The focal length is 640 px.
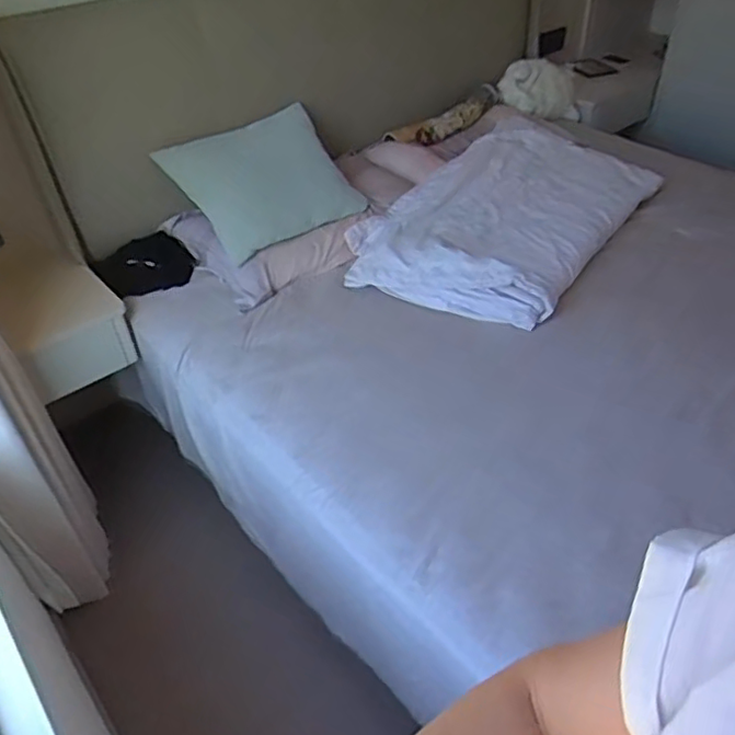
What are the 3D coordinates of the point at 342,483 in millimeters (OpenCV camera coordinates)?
(-46, 212, 1178)

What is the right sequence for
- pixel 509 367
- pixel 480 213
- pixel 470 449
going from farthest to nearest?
1. pixel 480 213
2. pixel 509 367
3. pixel 470 449

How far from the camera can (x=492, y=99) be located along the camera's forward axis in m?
2.125

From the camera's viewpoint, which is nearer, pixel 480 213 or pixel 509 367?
pixel 509 367

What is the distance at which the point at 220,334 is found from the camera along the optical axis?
1494 millimetres

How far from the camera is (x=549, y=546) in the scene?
105.0 centimetres

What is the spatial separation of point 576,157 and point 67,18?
1440 mm

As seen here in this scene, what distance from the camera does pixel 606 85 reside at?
223.0 centimetres

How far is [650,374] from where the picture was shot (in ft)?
4.304

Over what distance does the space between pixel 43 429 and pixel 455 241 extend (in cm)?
105.6

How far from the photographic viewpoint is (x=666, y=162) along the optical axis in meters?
1.948

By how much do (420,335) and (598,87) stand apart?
4.471 feet

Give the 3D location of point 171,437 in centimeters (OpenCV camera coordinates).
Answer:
(-52.9, 18.9, 173.4)

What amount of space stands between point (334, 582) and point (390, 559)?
198 millimetres

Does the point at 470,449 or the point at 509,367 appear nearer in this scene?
the point at 470,449

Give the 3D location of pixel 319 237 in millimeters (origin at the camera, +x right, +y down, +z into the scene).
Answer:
(-125, -338, 1668)

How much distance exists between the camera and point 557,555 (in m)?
1.032

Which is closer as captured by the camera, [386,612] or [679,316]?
[386,612]

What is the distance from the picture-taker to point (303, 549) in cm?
124.9

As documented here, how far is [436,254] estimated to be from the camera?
5.064 ft

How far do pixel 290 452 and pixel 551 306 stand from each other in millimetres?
694

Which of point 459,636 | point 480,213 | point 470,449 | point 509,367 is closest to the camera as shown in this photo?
point 459,636

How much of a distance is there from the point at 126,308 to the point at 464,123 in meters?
1.231
